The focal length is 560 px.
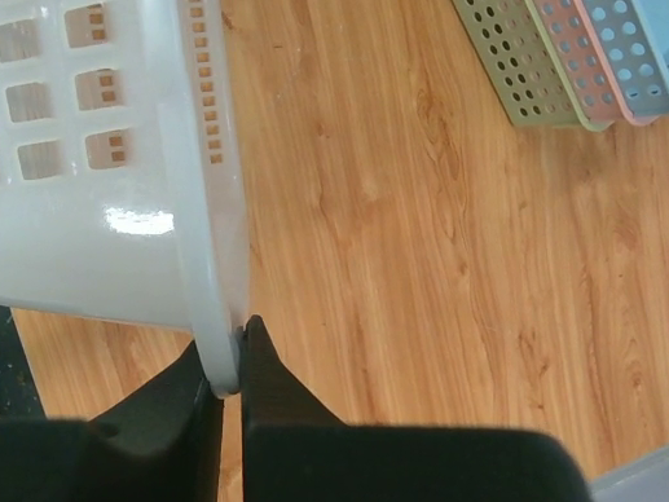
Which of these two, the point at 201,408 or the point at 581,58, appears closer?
the point at 201,408

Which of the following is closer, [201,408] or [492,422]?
[201,408]

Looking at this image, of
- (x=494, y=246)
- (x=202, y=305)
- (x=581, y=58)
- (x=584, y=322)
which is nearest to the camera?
(x=202, y=305)

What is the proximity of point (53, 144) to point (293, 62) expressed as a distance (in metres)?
0.345

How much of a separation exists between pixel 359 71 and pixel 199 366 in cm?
39.3

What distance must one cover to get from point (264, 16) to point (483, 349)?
1.150 ft

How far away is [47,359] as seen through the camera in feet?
1.243

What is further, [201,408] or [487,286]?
[487,286]

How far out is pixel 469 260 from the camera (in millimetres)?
521

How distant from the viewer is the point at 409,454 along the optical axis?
0.034 meters

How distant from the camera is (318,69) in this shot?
0.443m

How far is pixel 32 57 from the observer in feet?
0.361

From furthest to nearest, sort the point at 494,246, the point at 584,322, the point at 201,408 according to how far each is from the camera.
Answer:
the point at 584,322 > the point at 494,246 > the point at 201,408

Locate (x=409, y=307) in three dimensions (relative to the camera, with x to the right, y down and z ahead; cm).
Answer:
(6.3, 4.9, 50.0)

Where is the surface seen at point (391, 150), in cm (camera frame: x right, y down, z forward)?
(4.6, -8.4, 47.7)

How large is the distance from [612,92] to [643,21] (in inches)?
2.25

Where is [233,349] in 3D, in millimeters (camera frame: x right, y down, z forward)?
(-21, 20, 111)

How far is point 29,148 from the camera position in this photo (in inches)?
4.52

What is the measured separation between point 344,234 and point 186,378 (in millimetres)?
374

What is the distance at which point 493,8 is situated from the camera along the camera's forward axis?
17.72 inches

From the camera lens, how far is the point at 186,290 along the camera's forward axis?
0.374ft

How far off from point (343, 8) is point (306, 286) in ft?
0.735

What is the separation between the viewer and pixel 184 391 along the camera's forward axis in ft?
0.293
